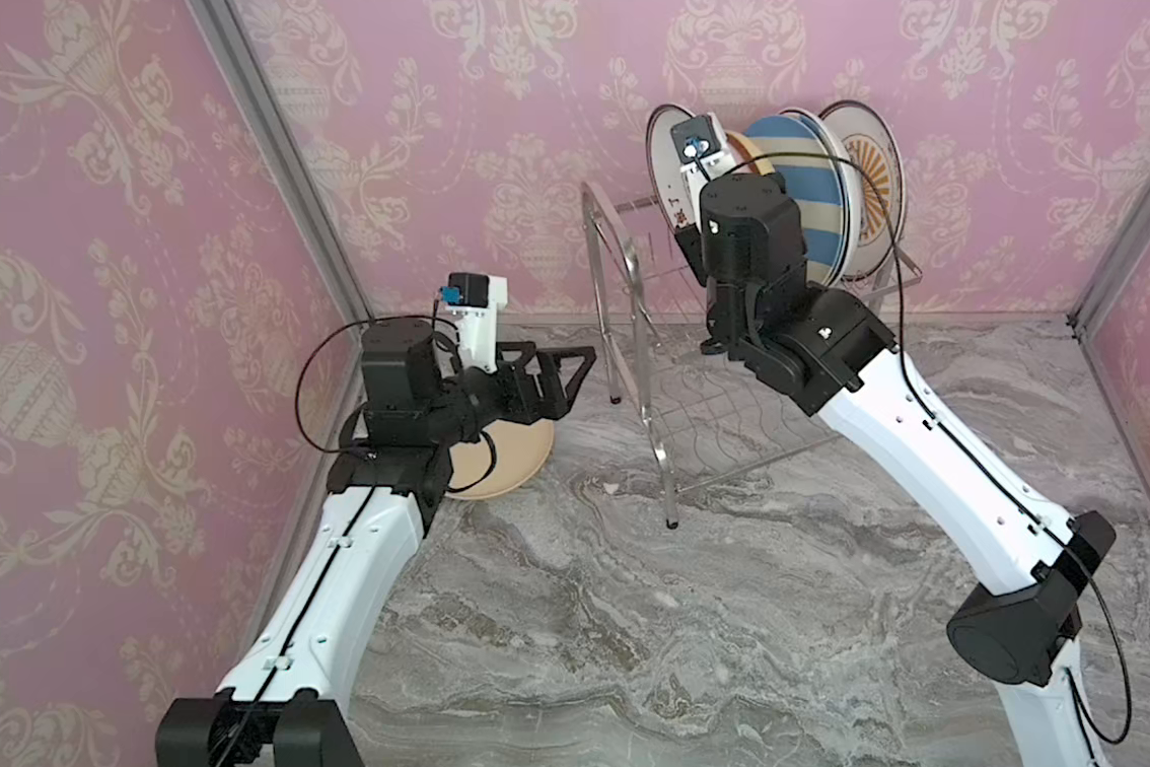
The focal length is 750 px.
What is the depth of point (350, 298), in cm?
121.1
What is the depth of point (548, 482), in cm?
103.9
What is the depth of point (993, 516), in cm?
50.2
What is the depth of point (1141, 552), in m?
0.97
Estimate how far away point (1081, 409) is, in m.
1.12
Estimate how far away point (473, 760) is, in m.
0.82
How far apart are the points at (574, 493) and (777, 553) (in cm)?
28.6
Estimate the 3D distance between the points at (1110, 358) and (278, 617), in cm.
121.9
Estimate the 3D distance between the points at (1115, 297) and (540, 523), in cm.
95.4
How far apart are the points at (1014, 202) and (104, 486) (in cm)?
116.4
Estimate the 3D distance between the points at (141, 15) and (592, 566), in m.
0.78
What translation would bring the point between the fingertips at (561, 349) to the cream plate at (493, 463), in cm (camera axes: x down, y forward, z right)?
11.4, -6.6, -5.6
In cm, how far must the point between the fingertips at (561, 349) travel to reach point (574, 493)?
29.9
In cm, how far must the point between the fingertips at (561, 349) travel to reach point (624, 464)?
30.0
